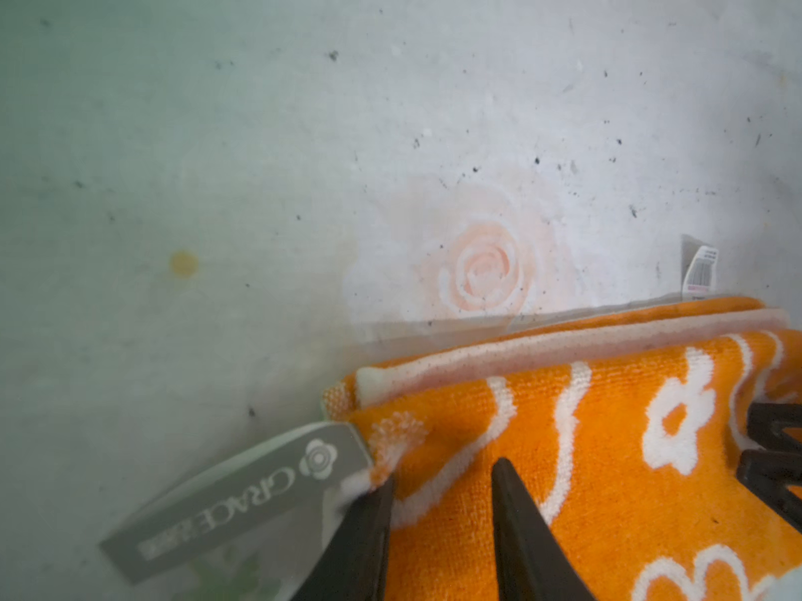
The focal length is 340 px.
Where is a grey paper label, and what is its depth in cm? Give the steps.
Position in the image: (139, 541)
Edge pixels: (117, 566), (361, 440)
Size in the image = √((361 - 117)² + (566 - 440)²) = 275 px
Actual size ≈ 6.0 cm
Depth = focal length × actual size / size in the image = 340 × 6.0 / 275 = 7.4 cm
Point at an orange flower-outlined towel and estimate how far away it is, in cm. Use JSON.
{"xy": [610, 401], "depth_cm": 11.8}
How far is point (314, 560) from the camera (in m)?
0.093
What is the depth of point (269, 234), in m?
0.092
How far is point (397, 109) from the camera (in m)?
0.109
